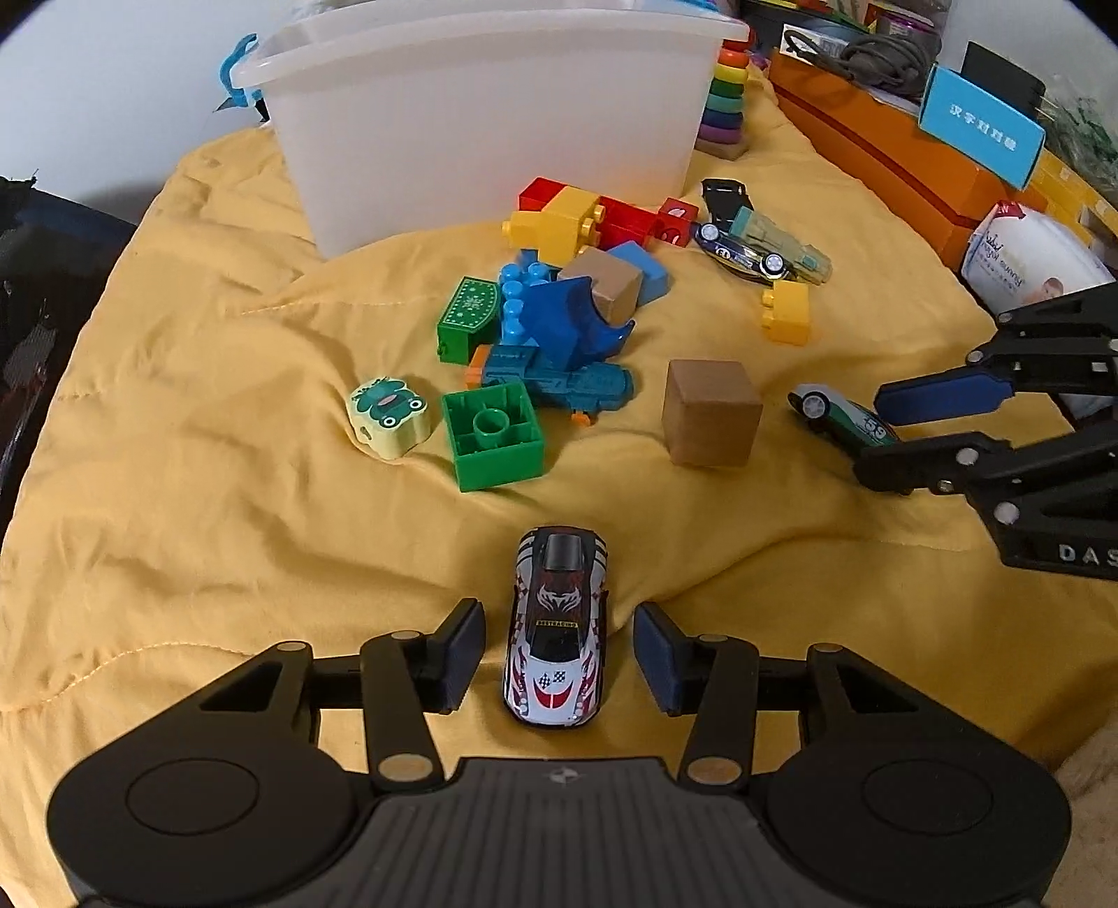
To group a napkin with the frog block @ (388, 416), which side of the photo, left or right, should it be placed on? Left.
In a Ken Burns effect going from the brown wooden cube @ (710, 413) to the green brick @ (493, 437), does the view drift right or left? Left.
Splitting the photo down the middle, which half would be wrong to throw away if the frog block @ (388, 416) is needed, right or left? Left.
If you covered the half of the photo that doesn't show the yellow brick @ (787, 315), which half would stay visible, left or right? Right.
Sliding the green brick @ (493, 437) straight sideways in the image until it meets the brown wooden cube @ (710, 413), which direction would it travel: left or right? Right.
